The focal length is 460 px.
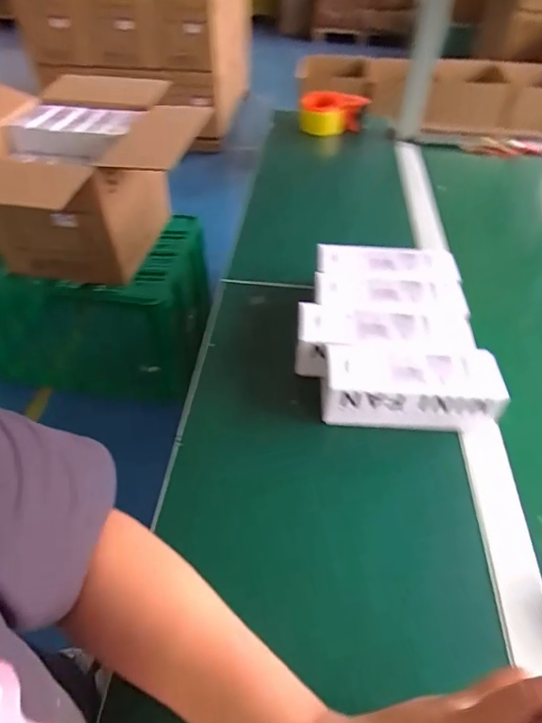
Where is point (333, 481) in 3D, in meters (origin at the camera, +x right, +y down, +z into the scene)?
(0.072, 0.138, 0.531)

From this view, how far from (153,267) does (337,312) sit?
919mm

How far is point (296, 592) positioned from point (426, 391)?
275 mm

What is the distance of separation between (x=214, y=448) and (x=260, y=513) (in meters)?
0.093

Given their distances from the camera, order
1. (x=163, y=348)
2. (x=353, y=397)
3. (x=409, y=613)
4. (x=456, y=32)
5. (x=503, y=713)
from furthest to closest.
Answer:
(x=456, y=32) → (x=163, y=348) → (x=409, y=613) → (x=353, y=397) → (x=503, y=713)

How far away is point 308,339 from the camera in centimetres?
50.3

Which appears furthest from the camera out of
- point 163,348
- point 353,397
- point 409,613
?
point 163,348

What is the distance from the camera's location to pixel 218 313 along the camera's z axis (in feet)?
2.025

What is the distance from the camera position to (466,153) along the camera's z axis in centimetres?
97.4

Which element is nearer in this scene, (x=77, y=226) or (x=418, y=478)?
(x=418, y=478)

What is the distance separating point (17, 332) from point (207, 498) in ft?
4.076

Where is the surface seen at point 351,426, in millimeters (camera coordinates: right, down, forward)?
(89, 72, 509)

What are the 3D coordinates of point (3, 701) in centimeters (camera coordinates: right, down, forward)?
(-10.1, 12.8, 17.4)

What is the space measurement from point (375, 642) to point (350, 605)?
0.044 m

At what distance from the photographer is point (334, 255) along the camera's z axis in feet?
1.972

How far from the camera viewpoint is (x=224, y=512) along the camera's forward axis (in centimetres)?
51.9

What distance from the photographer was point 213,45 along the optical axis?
6.931 feet

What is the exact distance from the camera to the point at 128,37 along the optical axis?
7.741 ft

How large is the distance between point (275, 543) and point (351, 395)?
0.202 meters

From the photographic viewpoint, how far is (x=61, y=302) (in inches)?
54.47

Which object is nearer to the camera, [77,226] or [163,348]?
[77,226]

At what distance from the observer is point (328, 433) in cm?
52.0

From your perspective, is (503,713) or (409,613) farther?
(409,613)
